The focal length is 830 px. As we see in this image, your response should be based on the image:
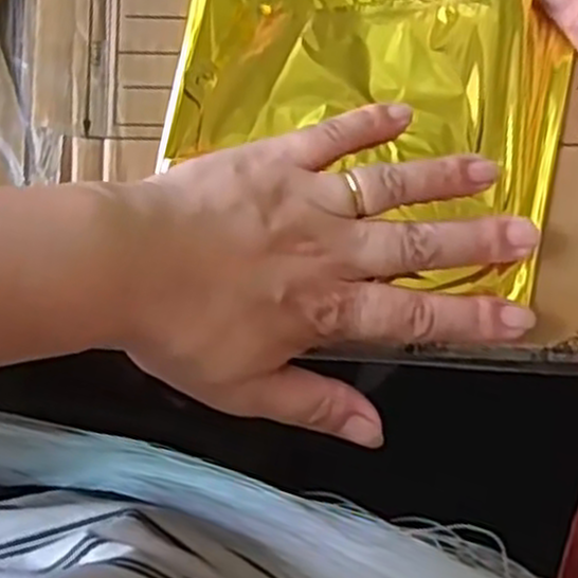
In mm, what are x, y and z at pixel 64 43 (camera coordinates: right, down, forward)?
(-93, -101, 327)

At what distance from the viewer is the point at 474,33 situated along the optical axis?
0.34 metres

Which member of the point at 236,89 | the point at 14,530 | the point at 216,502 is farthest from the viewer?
the point at 216,502

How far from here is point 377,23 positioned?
0.34 meters

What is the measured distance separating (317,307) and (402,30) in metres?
0.12

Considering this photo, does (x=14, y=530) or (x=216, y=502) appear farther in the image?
(x=216, y=502)

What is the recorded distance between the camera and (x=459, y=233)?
0.33 m

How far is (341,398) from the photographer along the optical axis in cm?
32.3

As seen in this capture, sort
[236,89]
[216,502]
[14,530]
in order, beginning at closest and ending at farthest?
[236,89] < [14,530] < [216,502]

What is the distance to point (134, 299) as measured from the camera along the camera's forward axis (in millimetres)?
275

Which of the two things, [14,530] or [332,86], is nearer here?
[332,86]

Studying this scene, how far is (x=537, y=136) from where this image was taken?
34.7 cm

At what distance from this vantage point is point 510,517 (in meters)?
0.96

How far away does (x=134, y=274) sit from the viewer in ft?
0.90

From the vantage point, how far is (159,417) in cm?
105.4

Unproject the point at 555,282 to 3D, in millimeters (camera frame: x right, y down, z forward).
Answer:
(103, -5, 349)

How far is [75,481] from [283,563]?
13.5cm

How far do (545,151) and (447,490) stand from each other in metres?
0.72

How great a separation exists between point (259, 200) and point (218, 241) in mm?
24

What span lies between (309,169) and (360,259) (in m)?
0.04

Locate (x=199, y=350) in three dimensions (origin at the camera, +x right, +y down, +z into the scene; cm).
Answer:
(-3.1, 2.1, 29.2)

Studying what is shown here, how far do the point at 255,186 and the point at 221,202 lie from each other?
0.01 metres
